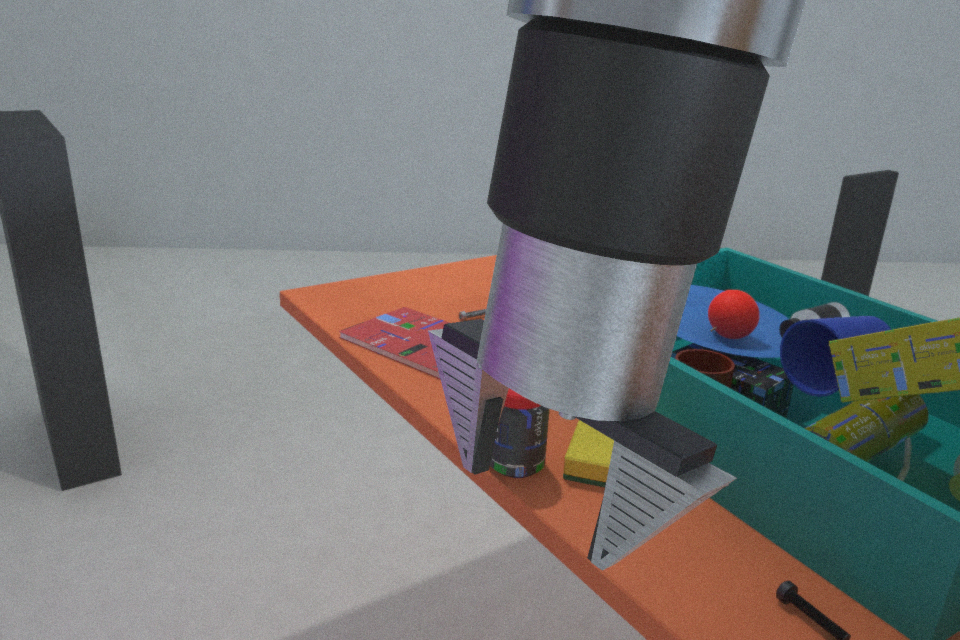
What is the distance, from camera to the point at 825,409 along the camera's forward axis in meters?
0.966

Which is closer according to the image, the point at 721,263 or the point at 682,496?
the point at 682,496

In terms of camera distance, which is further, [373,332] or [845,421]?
[373,332]

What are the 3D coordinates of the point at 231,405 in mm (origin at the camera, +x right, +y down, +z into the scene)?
(-828, 285, 2513)

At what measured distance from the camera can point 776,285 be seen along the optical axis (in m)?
1.135

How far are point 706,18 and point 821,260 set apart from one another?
4559mm

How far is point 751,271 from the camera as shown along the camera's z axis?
1171 millimetres

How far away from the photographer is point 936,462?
85.8 cm

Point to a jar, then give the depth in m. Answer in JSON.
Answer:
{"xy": [520, 437], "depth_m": 0.779}

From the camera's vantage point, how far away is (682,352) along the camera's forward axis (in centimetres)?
90.7

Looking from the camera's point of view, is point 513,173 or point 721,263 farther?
point 721,263

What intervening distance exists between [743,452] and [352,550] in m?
1.341

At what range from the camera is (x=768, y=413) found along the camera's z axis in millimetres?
707

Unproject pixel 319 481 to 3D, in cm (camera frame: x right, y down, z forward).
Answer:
(-45.3, 45.6, 212.9)

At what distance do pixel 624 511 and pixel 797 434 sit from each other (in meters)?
0.528

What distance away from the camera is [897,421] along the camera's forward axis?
0.808 meters

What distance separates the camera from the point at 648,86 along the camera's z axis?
0.558 ft

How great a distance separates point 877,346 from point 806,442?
0.143 meters
